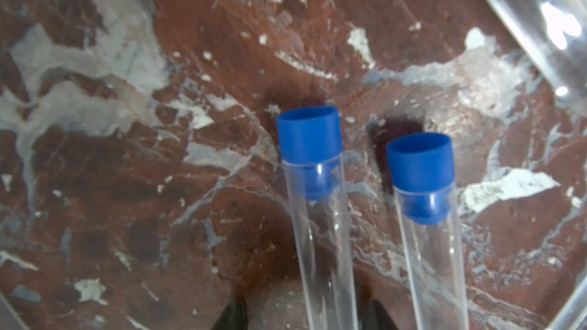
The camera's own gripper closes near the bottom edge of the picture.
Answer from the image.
Q: Along the gripper's pointing direction, how far is the fingertip plane from the test tube near column 315, row 251 (metres)?
A: 0.005 meters
Q: Is the separation between the blue stopper near column 420, row 155 and the tool tip below 0.1 meters?
[A] No
[B] Yes
A: B
Q: How far laterally do the gripper fingers have to travel to be aligned with the test tube near column 315, row 251 (metres)?
A: right by 0.003 meters
